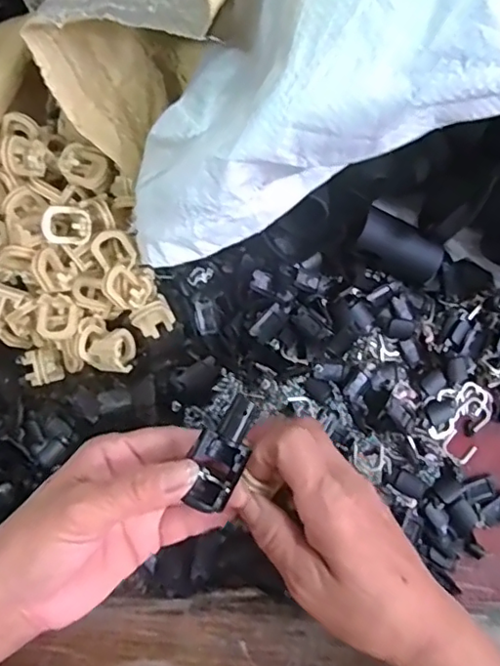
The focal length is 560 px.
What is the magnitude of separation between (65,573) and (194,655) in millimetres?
115

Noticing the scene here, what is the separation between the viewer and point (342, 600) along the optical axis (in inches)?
9.94

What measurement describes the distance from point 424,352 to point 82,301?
21.4 cm

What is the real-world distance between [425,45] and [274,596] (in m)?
0.298

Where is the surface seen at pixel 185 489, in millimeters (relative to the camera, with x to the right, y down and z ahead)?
(-28, 69, 256)

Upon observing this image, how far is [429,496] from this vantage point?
34.5cm

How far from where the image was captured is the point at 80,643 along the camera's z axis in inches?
13.04

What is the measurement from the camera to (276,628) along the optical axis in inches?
12.95

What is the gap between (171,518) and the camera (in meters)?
0.301

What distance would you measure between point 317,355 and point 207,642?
17.4cm

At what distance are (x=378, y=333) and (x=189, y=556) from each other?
17.8 cm

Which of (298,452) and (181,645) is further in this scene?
(181,645)

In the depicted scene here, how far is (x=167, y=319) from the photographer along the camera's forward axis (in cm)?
34.4

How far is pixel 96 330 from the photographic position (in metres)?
0.336

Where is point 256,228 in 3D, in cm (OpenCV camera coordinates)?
(0.4, -5.5, 29.2)

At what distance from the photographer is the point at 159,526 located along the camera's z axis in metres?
0.300

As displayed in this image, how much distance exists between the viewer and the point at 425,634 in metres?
0.247

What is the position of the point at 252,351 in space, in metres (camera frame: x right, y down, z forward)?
(0.002, 0.011, 0.348)

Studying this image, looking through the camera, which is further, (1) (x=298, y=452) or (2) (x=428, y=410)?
(2) (x=428, y=410)

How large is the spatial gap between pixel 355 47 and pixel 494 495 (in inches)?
10.89
